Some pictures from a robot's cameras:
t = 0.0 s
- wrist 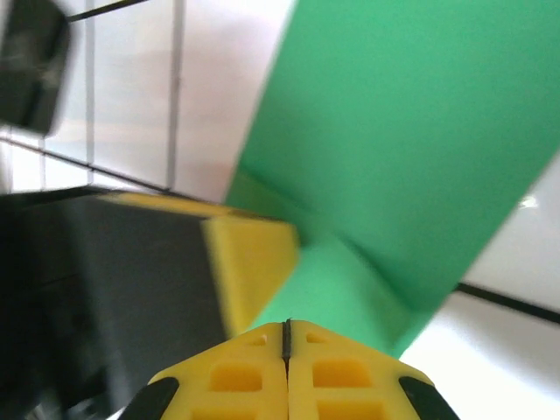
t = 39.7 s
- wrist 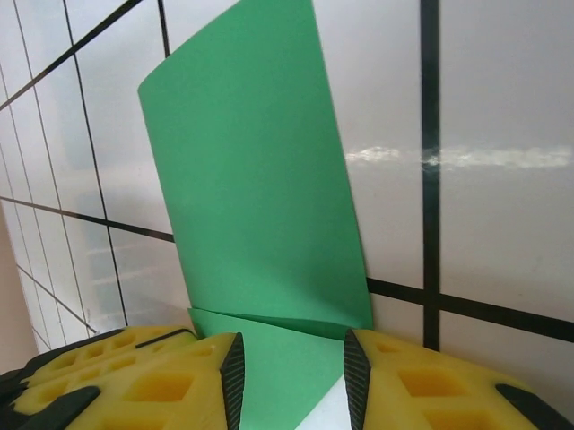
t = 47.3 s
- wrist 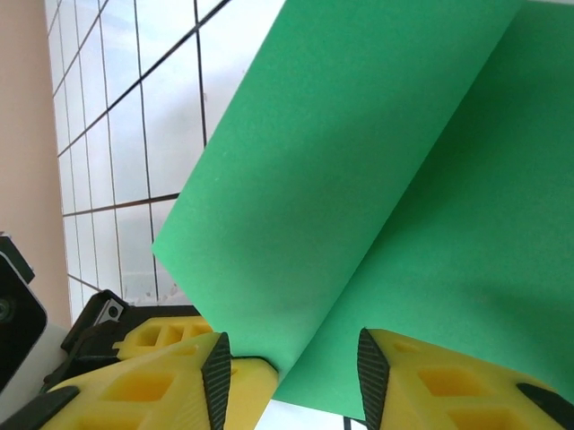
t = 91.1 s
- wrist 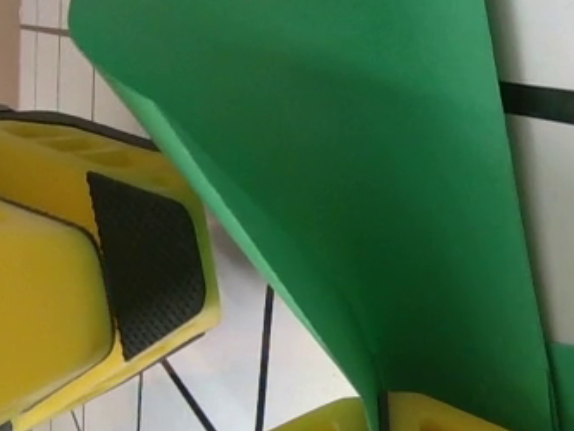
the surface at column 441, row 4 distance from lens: 91 millimetres.
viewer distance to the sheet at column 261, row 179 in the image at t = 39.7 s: 112 millimetres.
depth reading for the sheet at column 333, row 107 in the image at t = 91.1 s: 109 millimetres.
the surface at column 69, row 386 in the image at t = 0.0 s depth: 93 millimetres.
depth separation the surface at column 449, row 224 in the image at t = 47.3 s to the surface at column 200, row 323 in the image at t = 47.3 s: 42 millimetres.
